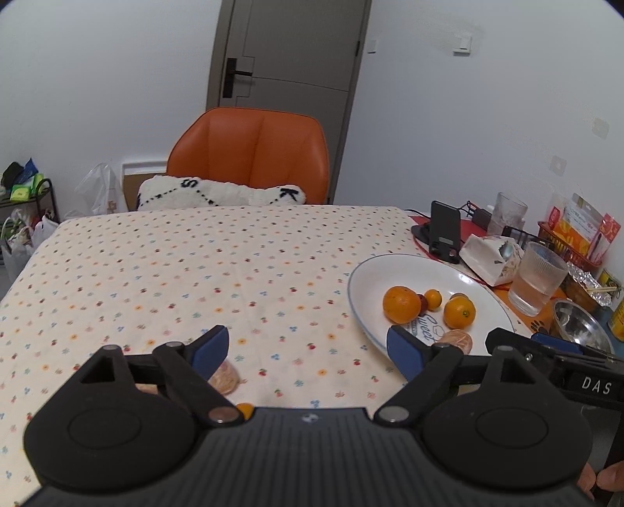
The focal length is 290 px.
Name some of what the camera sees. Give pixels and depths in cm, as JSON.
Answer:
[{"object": "loose peeled segment", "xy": [224, 378], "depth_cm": 21.2}]

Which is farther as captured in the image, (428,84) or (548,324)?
(428,84)

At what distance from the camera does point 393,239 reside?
50.3cm

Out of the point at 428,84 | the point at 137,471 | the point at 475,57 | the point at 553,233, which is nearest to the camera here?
the point at 137,471

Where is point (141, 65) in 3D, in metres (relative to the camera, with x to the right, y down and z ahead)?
(-0.908, -1.056, 1.103)

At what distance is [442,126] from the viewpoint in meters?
1.028

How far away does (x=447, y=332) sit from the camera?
0.295 meters

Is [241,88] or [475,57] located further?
[241,88]

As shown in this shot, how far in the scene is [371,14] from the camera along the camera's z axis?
1294 mm

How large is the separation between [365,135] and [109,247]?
1535 mm

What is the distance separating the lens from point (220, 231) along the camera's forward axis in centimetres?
43.3

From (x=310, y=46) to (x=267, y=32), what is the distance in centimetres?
26.9

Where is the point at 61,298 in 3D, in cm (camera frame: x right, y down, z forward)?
(-29.4, 4.4, 24.7)

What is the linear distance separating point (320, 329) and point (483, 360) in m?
0.216

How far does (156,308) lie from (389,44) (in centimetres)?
166.0

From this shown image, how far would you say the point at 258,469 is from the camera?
43 millimetres

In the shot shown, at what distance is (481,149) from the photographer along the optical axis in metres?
0.869

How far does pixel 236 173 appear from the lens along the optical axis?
32.16 inches
